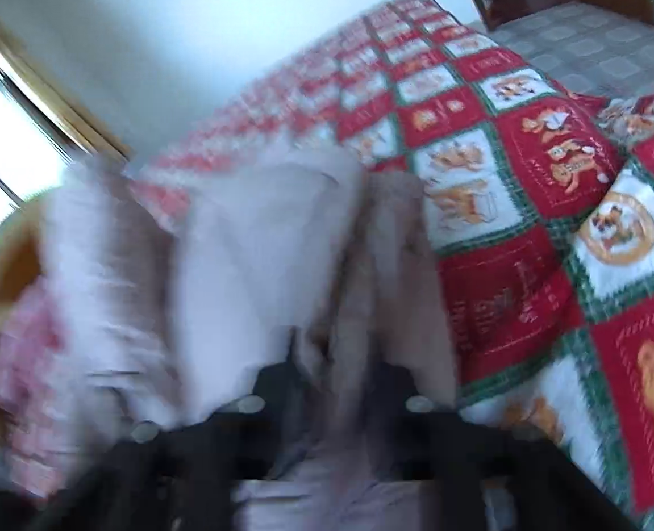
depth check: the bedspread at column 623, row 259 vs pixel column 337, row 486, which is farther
the bedspread at column 623, row 259
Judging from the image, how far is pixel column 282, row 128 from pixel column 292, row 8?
146.1 centimetres
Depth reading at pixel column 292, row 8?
152.6 centimetres
